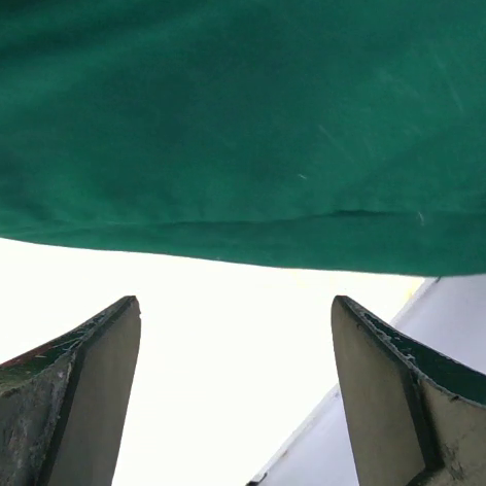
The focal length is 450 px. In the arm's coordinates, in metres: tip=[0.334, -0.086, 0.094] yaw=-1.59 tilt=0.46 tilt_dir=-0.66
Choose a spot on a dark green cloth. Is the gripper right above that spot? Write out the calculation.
Dark green cloth: pixel (321, 130)
Going straight down, the gripper lands at: (198, 223)
Offset right in the image ≈ 0.051 m
Offset up in the image ≈ 0.042 m
Image right, in the arm's axes = (cos(yaw), sin(yaw)) = (cos(-1.59), sin(-1.59)) = (-0.019, -1.000)
Image up, in the arm's axes = (-sin(yaw), cos(yaw)) = (1.000, -0.019)
Move = offset right × image right + offset up × image up = 0.051 × (-0.019, -1.000) + 0.042 × (1.000, -0.019) = (0.041, -0.052) m
New position = tip + move = (0.334, -0.086) + (0.041, -0.052) = (0.375, -0.138) m
Length of the move = √(0.041² + (-0.052)²) = 0.066 m
Lined up (within 0.02 m)? 0.066 ≥ 0.02, so no
